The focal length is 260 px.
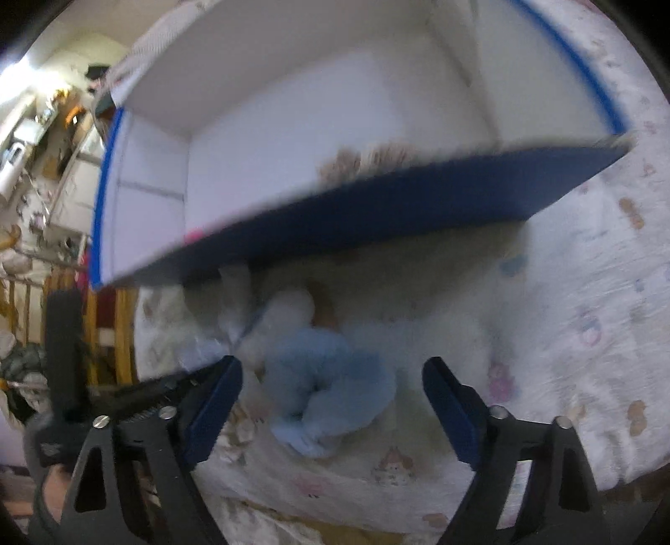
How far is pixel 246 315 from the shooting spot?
19.5cm

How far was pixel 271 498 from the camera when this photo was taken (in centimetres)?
16.8

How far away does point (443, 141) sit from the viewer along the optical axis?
5.62 inches

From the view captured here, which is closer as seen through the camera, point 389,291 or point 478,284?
point 478,284

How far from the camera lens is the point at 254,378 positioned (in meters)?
0.195

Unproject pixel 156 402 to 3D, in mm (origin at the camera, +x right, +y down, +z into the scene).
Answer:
(-106, 67, 117)

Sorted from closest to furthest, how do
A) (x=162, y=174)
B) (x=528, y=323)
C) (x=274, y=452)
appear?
(x=528, y=323) → (x=274, y=452) → (x=162, y=174)

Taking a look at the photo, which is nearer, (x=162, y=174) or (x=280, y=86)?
(x=280, y=86)

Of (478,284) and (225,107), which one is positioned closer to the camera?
(478,284)

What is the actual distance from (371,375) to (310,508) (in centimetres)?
13.8

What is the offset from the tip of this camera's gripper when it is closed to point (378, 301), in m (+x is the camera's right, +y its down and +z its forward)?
(0.028, -0.030, 0.033)

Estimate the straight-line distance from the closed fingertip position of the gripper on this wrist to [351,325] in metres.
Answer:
0.042

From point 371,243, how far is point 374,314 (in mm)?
47

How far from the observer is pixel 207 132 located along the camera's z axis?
24.8cm

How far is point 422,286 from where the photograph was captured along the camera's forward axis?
0.150 metres

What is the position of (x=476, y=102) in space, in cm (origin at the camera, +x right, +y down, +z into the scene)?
(10.4, -13.6, 12.7)

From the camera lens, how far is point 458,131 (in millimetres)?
137

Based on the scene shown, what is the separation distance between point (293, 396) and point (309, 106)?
229 mm

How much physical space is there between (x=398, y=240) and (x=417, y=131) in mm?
83

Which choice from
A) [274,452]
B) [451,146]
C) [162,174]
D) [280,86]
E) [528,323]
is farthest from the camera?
[162,174]

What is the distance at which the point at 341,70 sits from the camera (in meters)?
0.171

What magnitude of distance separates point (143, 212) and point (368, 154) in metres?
0.235

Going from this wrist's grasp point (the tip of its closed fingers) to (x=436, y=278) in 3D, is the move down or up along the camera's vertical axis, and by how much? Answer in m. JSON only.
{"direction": "up", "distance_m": 0.044}

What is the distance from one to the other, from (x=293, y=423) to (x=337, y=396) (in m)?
0.040

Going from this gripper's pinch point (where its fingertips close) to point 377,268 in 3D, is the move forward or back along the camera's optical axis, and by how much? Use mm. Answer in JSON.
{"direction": "forward", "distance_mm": 36}

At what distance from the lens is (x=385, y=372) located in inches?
5.15

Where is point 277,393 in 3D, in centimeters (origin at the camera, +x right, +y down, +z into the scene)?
(-3.3, 6.0, 14.0)
